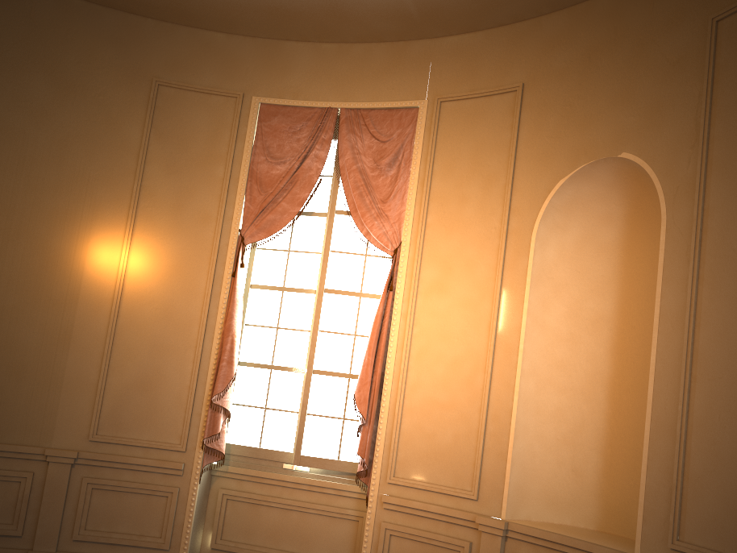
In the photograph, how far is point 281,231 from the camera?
5.57 meters

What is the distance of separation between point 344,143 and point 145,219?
1630 millimetres

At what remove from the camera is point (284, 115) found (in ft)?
18.8

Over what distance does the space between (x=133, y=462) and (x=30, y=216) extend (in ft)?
6.41

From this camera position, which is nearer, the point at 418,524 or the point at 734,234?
the point at 734,234

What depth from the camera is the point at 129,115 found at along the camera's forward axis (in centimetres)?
571

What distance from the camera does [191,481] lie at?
17.3 feet

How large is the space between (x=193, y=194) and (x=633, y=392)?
3.55 meters

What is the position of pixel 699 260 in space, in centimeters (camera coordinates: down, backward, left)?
(-8, -360, -170)

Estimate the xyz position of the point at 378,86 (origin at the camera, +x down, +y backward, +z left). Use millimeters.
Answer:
(-1454, -5595, -81)

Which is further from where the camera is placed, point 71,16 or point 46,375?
point 71,16

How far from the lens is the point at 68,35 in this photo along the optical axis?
5668 millimetres

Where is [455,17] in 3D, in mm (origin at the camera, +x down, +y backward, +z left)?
(-1834, -5165, -618)

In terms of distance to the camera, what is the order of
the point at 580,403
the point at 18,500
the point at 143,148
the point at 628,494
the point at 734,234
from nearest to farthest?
the point at 734,234 < the point at 628,494 < the point at 580,403 < the point at 18,500 < the point at 143,148

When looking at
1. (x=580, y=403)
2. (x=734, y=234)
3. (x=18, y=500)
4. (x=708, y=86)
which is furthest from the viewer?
(x=18, y=500)

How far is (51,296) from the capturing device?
5.38 meters

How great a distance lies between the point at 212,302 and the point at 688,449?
11.6 ft

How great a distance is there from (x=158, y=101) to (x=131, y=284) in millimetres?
1449

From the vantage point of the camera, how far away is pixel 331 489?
5.23 m

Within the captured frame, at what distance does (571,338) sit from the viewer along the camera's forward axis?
15.1 feet

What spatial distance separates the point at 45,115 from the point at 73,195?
62 cm

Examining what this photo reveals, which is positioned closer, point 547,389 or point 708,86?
point 708,86

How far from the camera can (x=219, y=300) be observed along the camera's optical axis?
5.52 m
